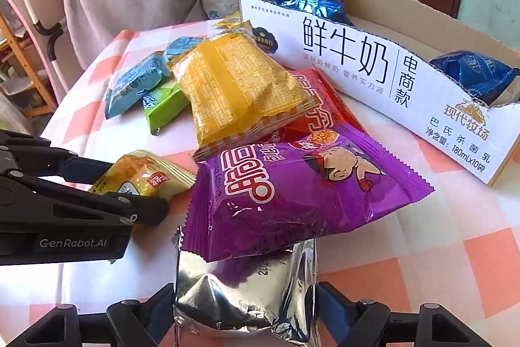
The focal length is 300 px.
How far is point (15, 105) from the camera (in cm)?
73.8
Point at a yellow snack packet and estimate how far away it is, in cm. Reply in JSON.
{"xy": [242, 95], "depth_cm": 16.2}
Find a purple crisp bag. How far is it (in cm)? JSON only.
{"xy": [266, 197], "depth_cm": 10.7}
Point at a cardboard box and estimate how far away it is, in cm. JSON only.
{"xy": [376, 61], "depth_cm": 18.4}
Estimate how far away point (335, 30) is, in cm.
19.0
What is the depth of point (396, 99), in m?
0.193
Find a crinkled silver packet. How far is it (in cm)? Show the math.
Pixel: (255, 293)
Opposite edges: (175, 286), (315, 296)
Size in the image = √((315 − 175)² + (296 − 286)²) = 140 px
Physical size ≈ 5.9 cm
Distance = focal length × physical size / size in the image = 300 × 5.9 / 140 = 12.6 cm
